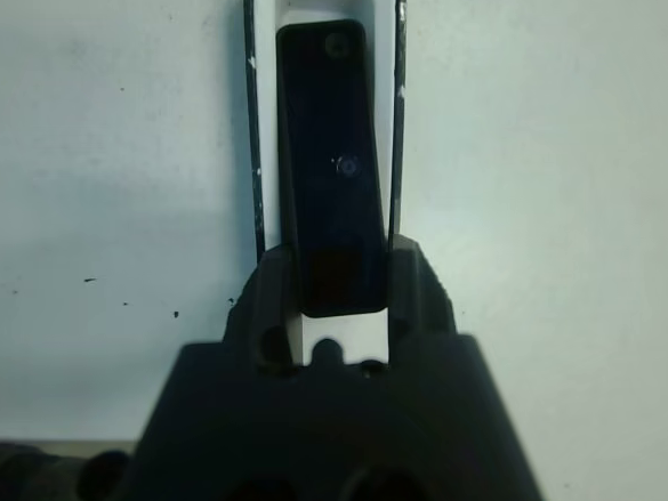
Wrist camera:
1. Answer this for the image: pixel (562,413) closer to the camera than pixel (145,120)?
No
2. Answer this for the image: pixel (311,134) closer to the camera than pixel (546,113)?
Yes
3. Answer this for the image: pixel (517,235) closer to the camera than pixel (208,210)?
No
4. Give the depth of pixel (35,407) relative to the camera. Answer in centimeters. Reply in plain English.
The depth at pixel (35,407) is 12.7 centimetres.
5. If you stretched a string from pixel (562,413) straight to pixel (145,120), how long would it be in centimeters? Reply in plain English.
Straight-line distance, pixel (562,413) to pixel (145,120): 23.8 centimetres.
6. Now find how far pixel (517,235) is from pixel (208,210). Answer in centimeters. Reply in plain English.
The straight-line distance between pixel (208,210) and pixel (517,235) is 13.4 centimetres.
